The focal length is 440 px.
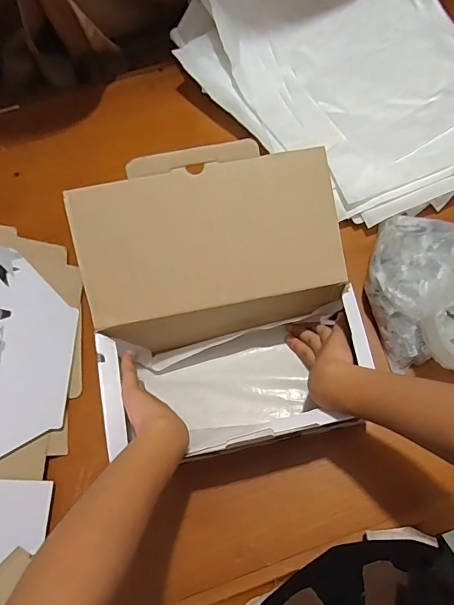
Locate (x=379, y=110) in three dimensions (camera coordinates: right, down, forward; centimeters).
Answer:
(22.4, -26.9, 67.0)

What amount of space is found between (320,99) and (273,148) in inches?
4.23

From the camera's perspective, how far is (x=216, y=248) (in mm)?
519

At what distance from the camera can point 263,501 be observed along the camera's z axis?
0.48m

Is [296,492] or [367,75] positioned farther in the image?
[367,75]

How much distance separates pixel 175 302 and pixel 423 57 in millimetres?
521

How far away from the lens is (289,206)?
19.80 inches

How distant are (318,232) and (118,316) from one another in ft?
0.79

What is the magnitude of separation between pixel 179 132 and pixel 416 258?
16.27 inches

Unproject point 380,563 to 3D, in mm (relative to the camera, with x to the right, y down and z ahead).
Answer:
(131, 223, 325)

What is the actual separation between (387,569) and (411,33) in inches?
29.18

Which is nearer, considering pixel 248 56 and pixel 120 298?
pixel 120 298

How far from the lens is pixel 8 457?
0.50m

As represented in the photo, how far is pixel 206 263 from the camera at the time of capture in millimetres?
520

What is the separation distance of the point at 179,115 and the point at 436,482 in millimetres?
640

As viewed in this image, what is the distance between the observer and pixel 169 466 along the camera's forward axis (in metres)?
0.38

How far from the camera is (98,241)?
0.50m

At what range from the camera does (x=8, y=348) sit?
55.0cm

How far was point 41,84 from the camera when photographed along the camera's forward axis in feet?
2.79

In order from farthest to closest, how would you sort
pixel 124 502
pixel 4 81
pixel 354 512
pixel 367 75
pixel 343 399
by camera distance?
pixel 4 81, pixel 367 75, pixel 354 512, pixel 343 399, pixel 124 502

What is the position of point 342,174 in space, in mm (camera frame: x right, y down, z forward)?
(160, -167, 619)

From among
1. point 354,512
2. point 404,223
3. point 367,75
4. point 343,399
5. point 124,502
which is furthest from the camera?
point 367,75
